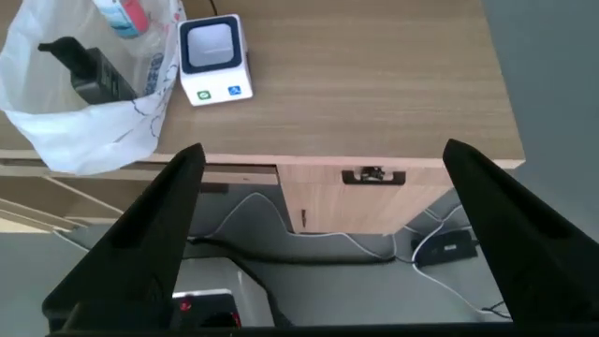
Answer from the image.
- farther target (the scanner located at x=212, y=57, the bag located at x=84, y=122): scanner
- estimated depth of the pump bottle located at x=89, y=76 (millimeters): 376
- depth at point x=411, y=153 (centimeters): 43.6
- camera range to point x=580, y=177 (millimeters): 1141
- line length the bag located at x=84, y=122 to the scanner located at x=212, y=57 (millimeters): 184
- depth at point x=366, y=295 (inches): 40.2
